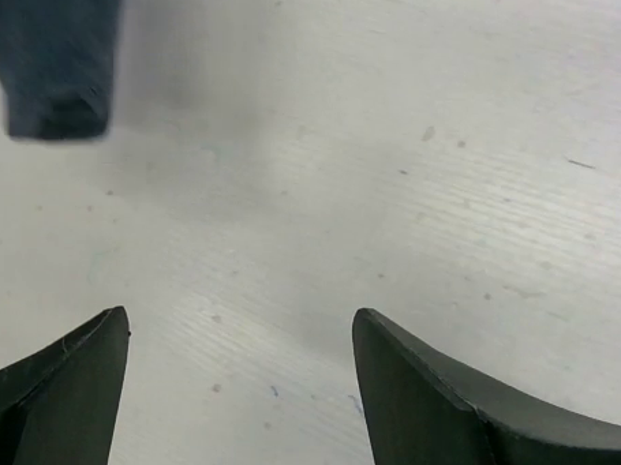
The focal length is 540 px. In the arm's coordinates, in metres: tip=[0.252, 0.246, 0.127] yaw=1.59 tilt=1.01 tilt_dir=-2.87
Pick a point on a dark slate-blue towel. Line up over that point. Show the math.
Dark slate-blue towel: pixel (44, 10)
Spot straight below the gripper: (331, 315)
Gap right in the image ≈ -0.070 m
Gap up in the image ≈ 0.104 m
Image right, in the arm's axes = (cos(yaw), sin(yaw)) = (cos(1.59), sin(1.59)) = (-0.019, 1.000)
Image up, in the arm's axes = (-sin(yaw), cos(yaw)) = (-1.000, -0.019)
Move = gap right × image right + gap up × image up = -0.070 × (-0.019, 1.000) + 0.104 × (-1.000, -0.019) = (-0.103, -0.072) m
Target = tip + move = (0.252, 0.246) + (-0.103, -0.072) = (0.149, 0.174) m
Length of the move = √((-0.103)² + (-0.072)²) = 0.126 m
Lined up before the move (within 0.02 m)? 0.126 ≥ 0.02, so no
